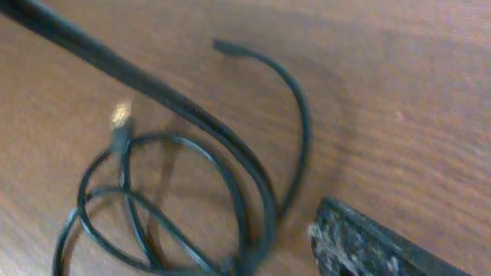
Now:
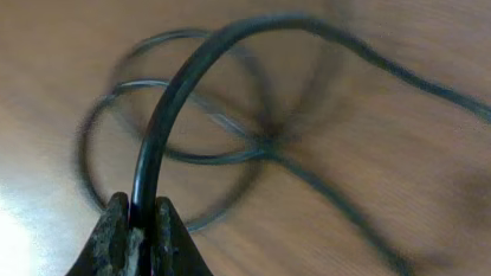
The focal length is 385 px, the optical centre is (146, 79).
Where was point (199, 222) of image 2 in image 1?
out of view
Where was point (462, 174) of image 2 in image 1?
out of view
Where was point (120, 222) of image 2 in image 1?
on the gripper
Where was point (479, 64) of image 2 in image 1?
[466, 181]
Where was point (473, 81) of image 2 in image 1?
[463, 200]
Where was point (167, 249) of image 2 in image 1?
on the gripper
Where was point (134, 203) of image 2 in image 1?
on the gripper
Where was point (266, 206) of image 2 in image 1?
out of view
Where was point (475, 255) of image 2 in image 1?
out of view
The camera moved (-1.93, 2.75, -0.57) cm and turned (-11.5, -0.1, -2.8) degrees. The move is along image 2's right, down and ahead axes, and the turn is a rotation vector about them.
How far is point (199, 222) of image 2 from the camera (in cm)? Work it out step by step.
Same point in image 1: out of view, so can't triangulate
Depth by eye ~ 23.1 cm
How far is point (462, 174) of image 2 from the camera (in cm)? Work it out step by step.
Same point in image 1: out of view, so can't triangulate
Depth by eye ~ 18.5 cm
